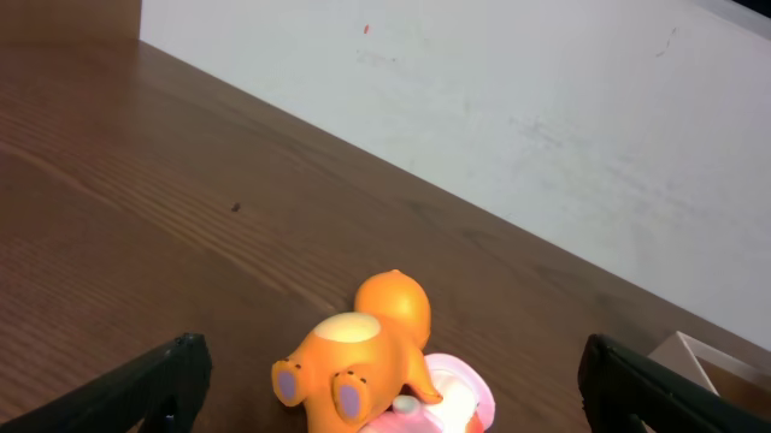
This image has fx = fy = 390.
Does the distance from the fingertips to the pink-white toy located at [464, 413], in a straight line, come to more than 300 millimetres? Answer in JSON. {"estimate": false}
To narrow the gap to the orange toy located at [357, 360], which vertical direction should the gripper move in the picture? Answer in JSON. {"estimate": "down"}
Relative to the gripper, is the orange toy located at [357, 360] on the right? Answer in JSON. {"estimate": false}
